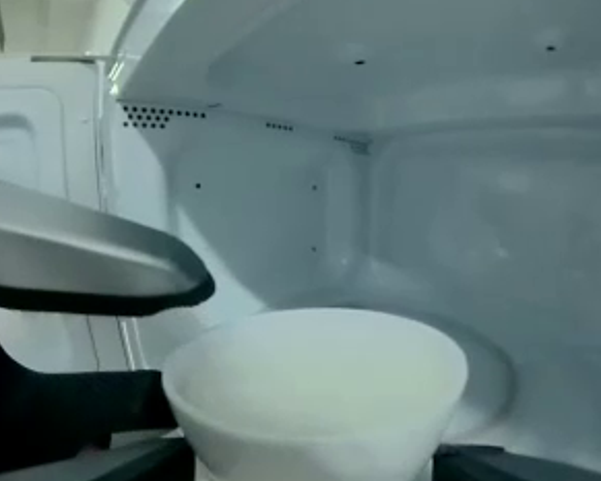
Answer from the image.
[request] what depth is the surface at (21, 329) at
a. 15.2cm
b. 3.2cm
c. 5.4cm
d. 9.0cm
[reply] a.
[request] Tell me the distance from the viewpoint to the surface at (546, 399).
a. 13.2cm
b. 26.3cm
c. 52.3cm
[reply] a.
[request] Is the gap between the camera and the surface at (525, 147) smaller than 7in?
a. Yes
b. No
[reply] b.
